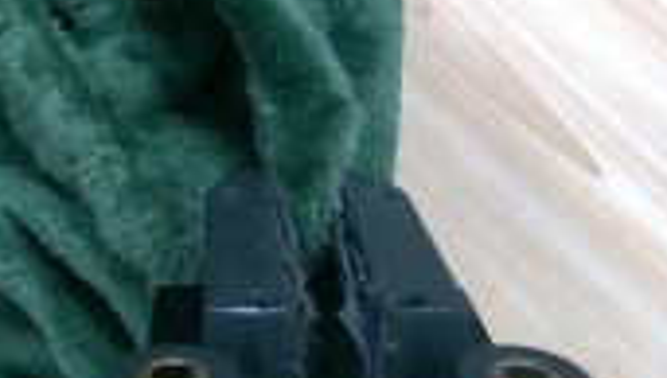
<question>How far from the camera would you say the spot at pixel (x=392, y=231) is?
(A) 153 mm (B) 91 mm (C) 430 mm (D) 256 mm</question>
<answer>B</answer>
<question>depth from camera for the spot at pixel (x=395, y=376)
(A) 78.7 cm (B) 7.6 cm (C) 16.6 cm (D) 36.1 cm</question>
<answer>B</answer>
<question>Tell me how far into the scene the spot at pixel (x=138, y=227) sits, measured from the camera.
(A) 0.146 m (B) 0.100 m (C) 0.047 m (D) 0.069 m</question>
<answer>B</answer>
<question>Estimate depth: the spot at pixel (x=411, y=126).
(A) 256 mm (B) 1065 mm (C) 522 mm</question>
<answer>A</answer>
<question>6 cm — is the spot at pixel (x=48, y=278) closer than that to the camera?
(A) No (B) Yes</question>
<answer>A</answer>
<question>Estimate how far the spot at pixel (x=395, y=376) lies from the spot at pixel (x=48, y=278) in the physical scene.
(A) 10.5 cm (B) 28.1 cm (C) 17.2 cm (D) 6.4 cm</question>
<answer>D</answer>
